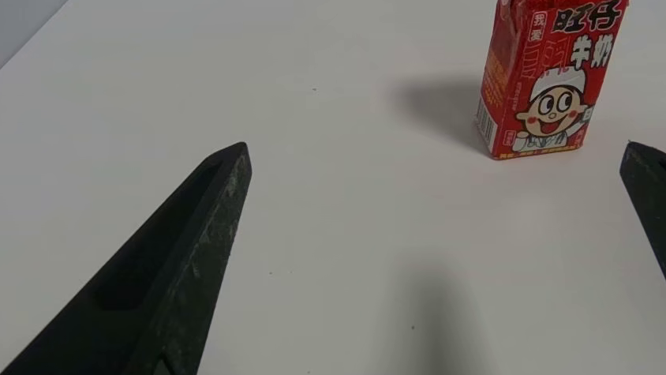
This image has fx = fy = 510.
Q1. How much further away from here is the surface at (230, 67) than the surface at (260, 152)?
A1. How much farther the surface at (230, 67) is than the surface at (260, 152) from the camera: 50mm.

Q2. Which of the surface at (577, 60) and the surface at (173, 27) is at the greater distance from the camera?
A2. In this photo, of the surface at (577, 60) and the surface at (173, 27), the more distant one is the surface at (173, 27).

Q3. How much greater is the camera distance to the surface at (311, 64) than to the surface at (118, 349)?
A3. The distance from the camera to the surface at (311, 64) exceeds that to the surface at (118, 349) by 235mm.

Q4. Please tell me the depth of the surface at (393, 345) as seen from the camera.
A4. The surface at (393, 345) lies at roughly 187mm from the camera.

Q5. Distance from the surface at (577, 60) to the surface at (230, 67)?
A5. The actual distance between the surface at (230, 67) and the surface at (577, 60) is close to 197mm.

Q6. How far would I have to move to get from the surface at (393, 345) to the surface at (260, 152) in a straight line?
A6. The surface at (260, 152) lies at a distance from the surface at (393, 345) of about 119mm.

